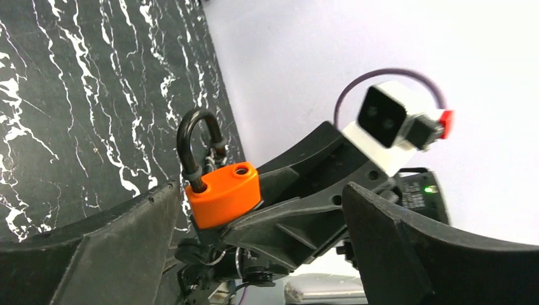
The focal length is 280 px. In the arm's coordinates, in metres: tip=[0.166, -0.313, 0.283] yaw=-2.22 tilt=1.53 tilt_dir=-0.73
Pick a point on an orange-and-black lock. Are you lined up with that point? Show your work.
Orange-and-black lock: at (223, 190)
Where the gripper would land if it went straight down: (237, 193)
Gap right in the image ≈ -0.005 m
Gap up in the image ≈ 0.000 m
Image right, in the arm's axes = (cos(yaw), sin(yaw)) = (cos(-2.22), sin(-2.22)) = (-0.605, -0.797)
Image up, in the arm's axes = (-sin(yaw), cos(yaw)) = (0.797, -0.605)
Move = gap right × image right + gap up × image up = -0.005 × (-0.605, -0.797) + 0.000 × (0.797, -0.605) = (0.003, 0.004) m
Target = tip + move = (0.166, -0.313) + (0.003, 0.004) = (0.169, -0.309) m
Length of the move = √(0.003² + 0.004²) = 0.005 m
Lined up (within 0.02 m)? 0.005 < 0.02, so yes
